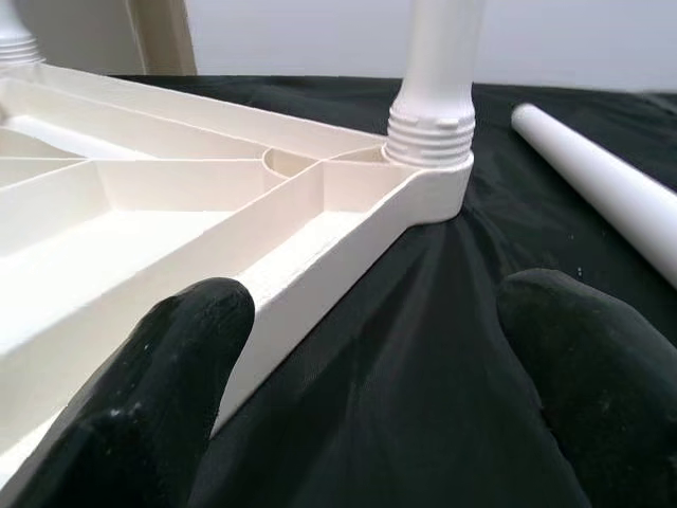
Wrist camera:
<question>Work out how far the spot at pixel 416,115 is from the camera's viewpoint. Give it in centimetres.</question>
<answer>approx. 19.5 centimetres</answer>
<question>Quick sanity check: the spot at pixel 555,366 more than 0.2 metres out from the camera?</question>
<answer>no</answer>
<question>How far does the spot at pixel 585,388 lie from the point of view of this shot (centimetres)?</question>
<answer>approx. 6.8 centimetres</answer>
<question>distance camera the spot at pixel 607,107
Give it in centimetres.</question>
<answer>approx. 41.2 centimetres</answer>
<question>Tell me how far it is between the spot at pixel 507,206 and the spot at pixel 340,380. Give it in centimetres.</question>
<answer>approx. 15.3 centimetres</answer>
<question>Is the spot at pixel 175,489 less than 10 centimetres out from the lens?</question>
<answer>yes</answer>
